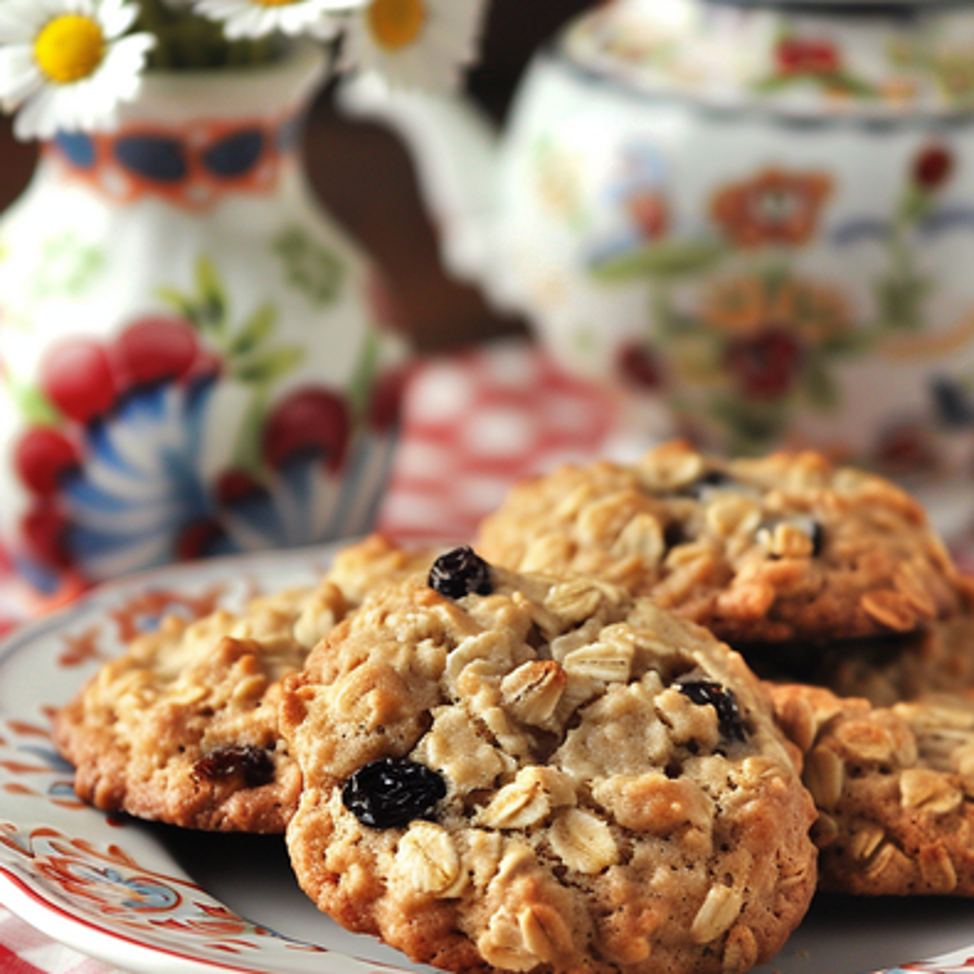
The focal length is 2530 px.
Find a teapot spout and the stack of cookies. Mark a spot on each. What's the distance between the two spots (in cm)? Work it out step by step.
Teapot spout: pixel (445, 166), depth ≈ 59.5 cm
Stack of cookies: pixel (602, 726), depth ≈ 37.8 cm
Gap across the image ≈ 12.4 cm
Depth gap = 59.5 − 37.8 = 21.7 cm
Total distance = √(gap across the image² + depth gap²) = √(12.4² + 21.7²) = 25.0 cm
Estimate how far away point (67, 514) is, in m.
0.503
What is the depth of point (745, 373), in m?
0.555
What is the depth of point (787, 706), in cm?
39.7
